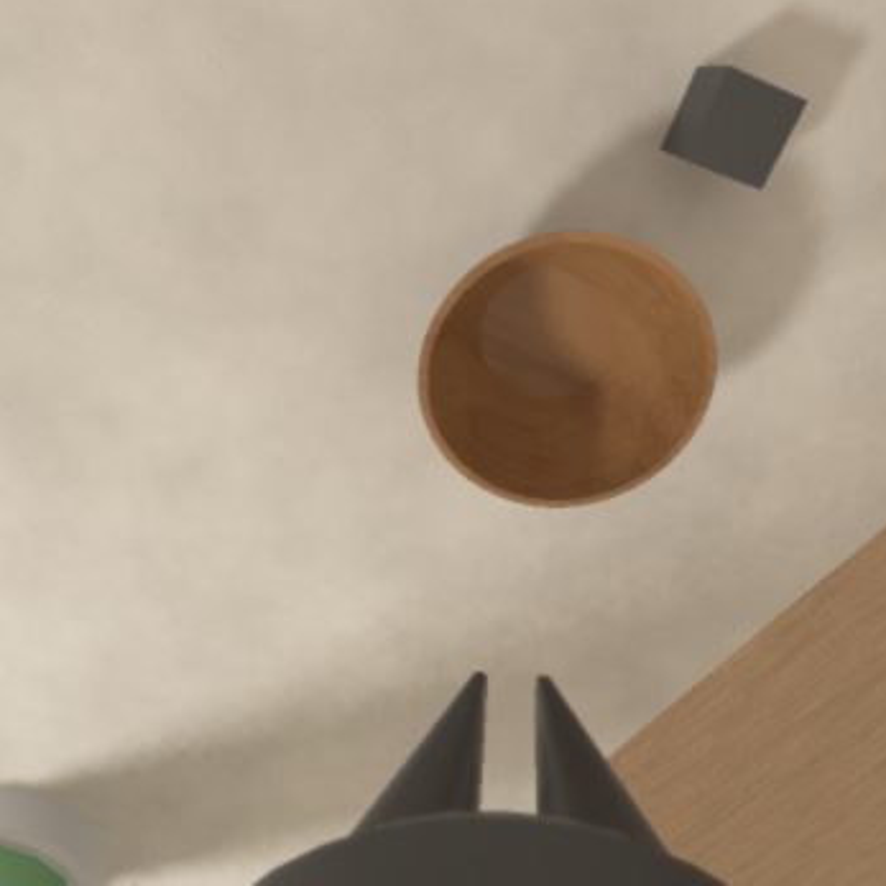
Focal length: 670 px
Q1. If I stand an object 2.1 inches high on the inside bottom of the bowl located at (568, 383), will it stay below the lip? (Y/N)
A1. N

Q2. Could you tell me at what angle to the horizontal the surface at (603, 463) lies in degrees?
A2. 71

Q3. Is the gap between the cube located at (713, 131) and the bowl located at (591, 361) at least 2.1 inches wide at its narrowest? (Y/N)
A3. N

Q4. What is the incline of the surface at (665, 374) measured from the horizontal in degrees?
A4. 66

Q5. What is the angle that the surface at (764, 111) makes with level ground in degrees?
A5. 0

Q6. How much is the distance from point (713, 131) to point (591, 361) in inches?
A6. 3.1

